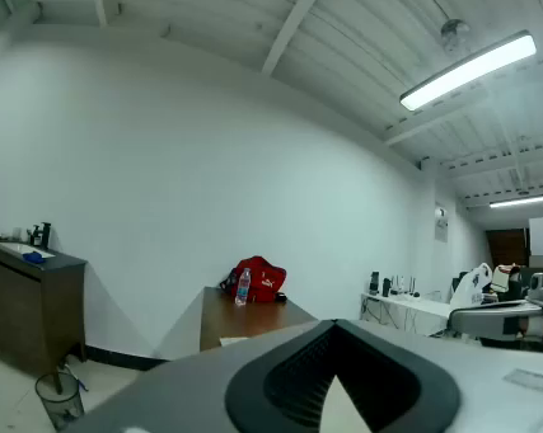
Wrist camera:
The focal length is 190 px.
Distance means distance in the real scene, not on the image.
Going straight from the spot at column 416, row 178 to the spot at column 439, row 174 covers 0.4 meters.
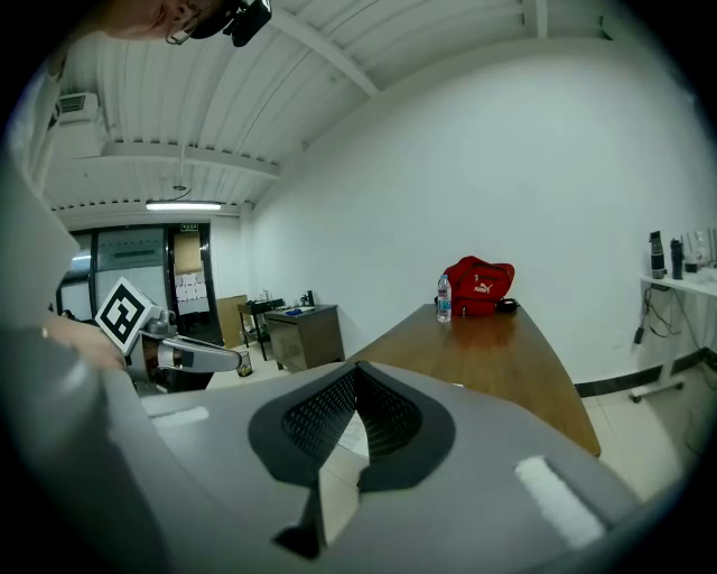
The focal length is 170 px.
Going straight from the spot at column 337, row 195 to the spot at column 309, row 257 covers 0.7 meters.
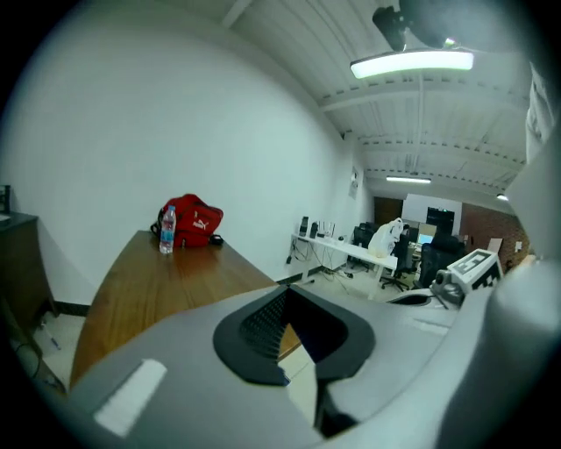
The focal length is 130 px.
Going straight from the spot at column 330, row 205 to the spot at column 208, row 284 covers 2.2 meters.
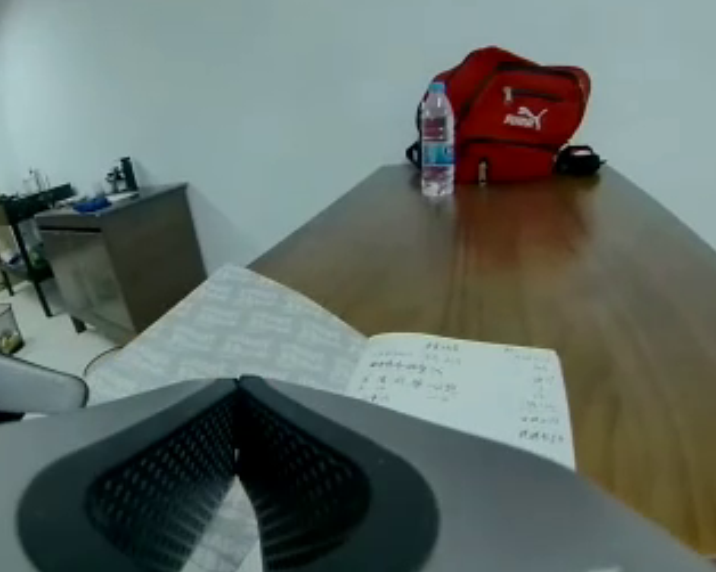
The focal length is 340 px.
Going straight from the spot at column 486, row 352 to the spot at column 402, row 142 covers 0.9 meters.
